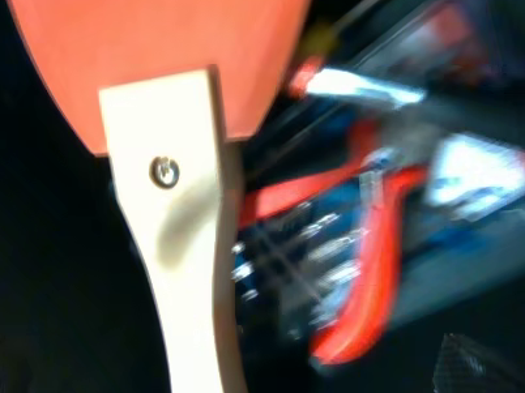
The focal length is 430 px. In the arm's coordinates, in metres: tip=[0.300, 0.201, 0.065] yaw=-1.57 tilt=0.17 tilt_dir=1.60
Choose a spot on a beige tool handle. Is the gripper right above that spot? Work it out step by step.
Beige tool handle: pixel (161, 112)
Spot straight below the gripper: (266, 224)
Offset right in the image ~ -0.026 m
Offset up in the image ~ 0.049 m
Image right, in the arm's axes = (cos(yaw), sin(yaw)) = (cos(-1.57), sin(-1.57)) = (0.001, -1.000)
Image up, in the arm's axes = (-sin(yaw), cos(yaw)) = (1.000, 0.001)
Move = offset right * image right + offset up * image up = -0.026 * (0.001, -1.000) + 0.049 * (1.000, 0.001) = (0.049, 0.026) m
Goal = tip + move = (0.300, 0.201) + (0.049, 0.026) = (0.349, 0.227) m
Distance to move = sqrt(0.049**2 + 0.026**2) = 0.055 m
Lined up (within 0.02 m)? 0.055 >= 0.02, so no
